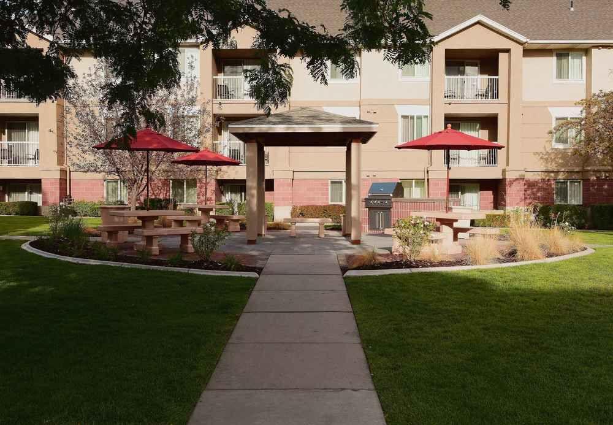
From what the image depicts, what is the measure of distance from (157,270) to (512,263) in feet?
22.0

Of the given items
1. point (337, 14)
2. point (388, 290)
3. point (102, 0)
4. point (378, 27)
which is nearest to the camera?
point (378, 27)

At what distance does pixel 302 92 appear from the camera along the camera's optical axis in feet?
92.7

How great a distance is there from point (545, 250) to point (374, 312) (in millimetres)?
6924

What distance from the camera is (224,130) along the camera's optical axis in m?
30.1

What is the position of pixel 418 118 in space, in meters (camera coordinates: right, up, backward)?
(5.68, 4.76, -27.97)

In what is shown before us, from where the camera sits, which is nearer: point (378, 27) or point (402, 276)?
point (378, 27)

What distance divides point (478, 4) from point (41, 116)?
24607 millimetres

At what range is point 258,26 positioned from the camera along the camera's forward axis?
5.89m

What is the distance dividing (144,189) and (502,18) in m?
21.3

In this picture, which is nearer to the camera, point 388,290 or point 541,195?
point 388,290

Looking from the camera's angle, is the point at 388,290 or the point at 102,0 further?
the point at 388,290

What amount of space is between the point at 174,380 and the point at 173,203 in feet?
75.7

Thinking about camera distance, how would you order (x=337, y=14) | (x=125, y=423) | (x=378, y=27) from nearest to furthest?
(x=125, y=423), (x=378, y=27), (x=337, y=14)

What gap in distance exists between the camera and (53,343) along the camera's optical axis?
5.62 m

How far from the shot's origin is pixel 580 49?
27844 millimetres

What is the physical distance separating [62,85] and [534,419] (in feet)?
18.0

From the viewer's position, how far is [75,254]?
11141 mm

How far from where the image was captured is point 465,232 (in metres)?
12.6

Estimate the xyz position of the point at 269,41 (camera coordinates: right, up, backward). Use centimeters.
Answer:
(-39, 180, -582)

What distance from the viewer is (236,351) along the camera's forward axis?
5543 mm

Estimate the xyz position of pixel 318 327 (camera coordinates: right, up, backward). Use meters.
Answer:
(0.14, -1.35, -6.50)

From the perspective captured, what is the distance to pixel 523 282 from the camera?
29.1 feet
